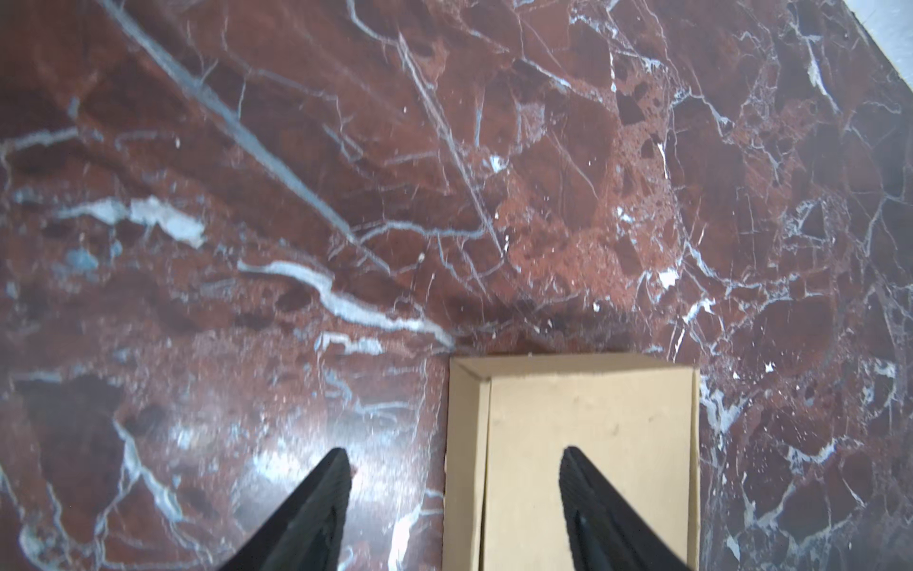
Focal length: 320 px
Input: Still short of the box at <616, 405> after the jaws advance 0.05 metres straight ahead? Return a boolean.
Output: true
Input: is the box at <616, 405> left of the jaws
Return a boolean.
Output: false
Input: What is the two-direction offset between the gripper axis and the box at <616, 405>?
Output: right: 0.095 metres / down: 0.053 metres
